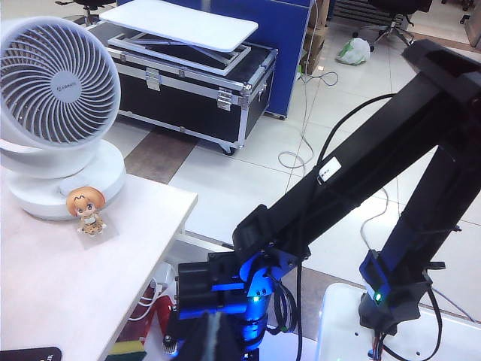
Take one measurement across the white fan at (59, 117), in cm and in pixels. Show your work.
True span ≈ 32.8 cm
Edges: (54, 17), (66, 218)
Span in pixels = √((66 − 54)² + (218 − 17)²) = 201 px
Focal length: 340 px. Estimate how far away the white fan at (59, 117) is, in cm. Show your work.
Distance from the camera = focal length × true span ÷ span in pixels = 340 × 32.8 ÷ 201 = 55.5 cm
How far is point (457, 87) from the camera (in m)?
0.257
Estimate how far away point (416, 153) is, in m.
0.287
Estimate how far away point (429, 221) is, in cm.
36.4
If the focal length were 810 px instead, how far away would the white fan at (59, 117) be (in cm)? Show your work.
Distance from the camera = focal length × true span ÷ span in pixels = 810 × 32.8 ÷ 201 = 132.2 cm
